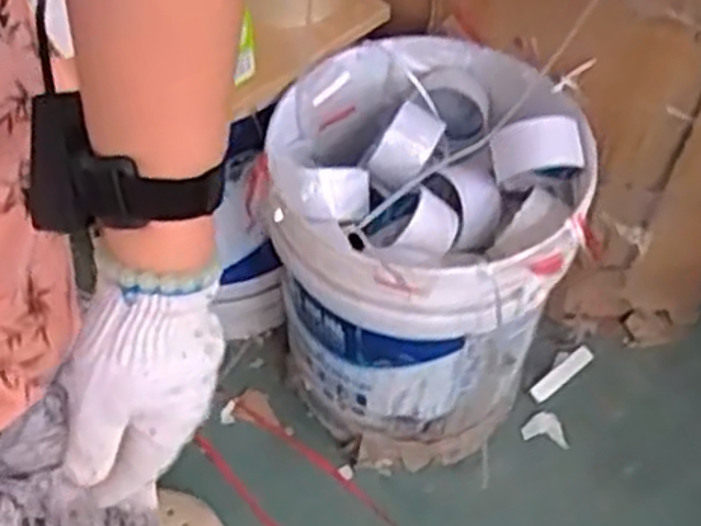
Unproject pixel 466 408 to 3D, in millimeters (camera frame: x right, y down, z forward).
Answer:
(124, 156, 1044)

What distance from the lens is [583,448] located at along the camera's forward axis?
3.770 feet

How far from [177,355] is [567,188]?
580 mm

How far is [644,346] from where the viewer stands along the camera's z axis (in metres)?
1.26

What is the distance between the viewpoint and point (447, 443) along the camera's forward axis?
3.584 ft

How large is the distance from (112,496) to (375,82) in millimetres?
594

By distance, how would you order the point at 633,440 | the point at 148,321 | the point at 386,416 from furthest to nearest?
the point at 633,440 > the point at 386,416 > the point at 148,321

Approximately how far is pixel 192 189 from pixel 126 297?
0.06 metres

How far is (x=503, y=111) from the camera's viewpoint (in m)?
0.99

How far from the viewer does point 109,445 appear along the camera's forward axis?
0.52m

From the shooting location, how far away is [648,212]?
1.06 meters

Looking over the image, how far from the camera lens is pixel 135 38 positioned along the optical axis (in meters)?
0.43

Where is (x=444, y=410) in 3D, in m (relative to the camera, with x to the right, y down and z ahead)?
(0.100, 0.156, 1.033)

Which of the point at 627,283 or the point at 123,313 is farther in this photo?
the point at 627,283

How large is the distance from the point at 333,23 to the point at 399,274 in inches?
13.29

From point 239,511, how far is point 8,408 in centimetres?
47.4

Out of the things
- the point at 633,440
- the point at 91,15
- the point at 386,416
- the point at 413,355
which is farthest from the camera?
the point at 633,440

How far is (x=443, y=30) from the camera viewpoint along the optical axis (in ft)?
3.20

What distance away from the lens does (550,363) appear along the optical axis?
121.7 cm

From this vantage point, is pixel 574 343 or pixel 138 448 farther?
pixel 574 343

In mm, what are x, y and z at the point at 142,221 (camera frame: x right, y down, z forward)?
(-98, -20, 464)

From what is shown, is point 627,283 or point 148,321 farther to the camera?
point 627,283

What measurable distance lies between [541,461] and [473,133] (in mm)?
393
